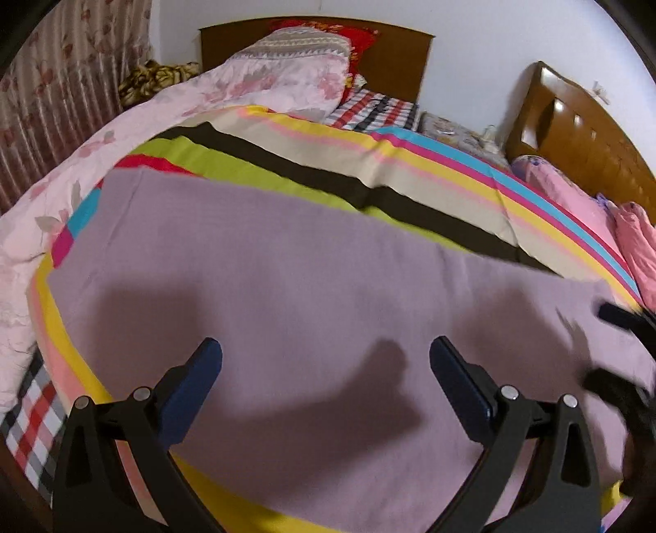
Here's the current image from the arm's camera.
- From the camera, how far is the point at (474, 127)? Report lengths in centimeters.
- 108.2 centimeters
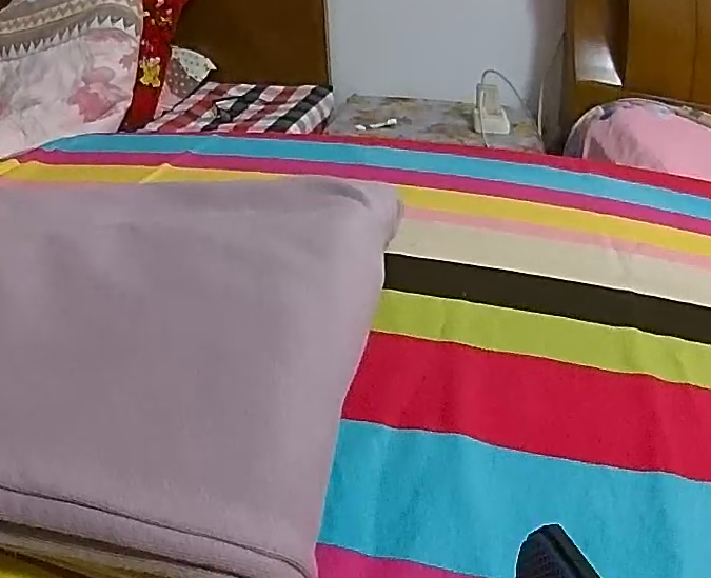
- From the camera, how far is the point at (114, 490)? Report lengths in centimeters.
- 15.7 centimeters
